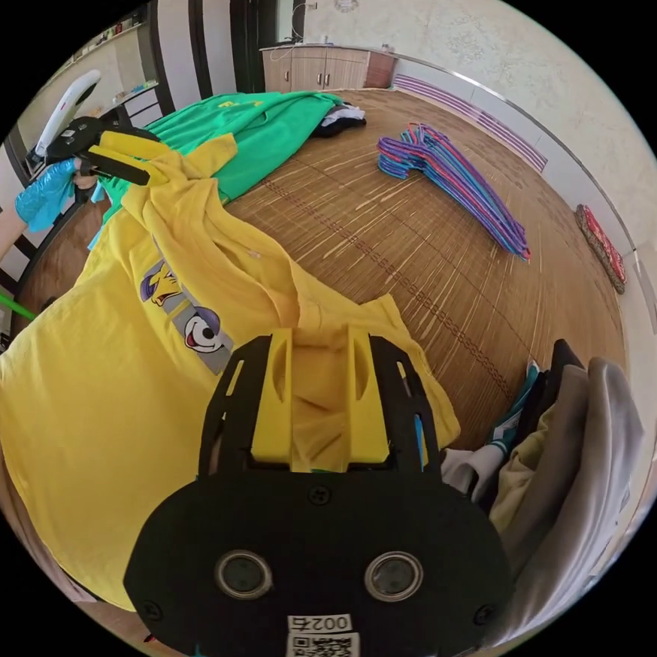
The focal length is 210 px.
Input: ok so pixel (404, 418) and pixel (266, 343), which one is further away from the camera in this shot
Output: That's pixel (266, 343).
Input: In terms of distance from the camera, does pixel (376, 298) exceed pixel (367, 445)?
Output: yes
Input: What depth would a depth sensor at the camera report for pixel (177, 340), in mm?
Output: Close to 183 mm.
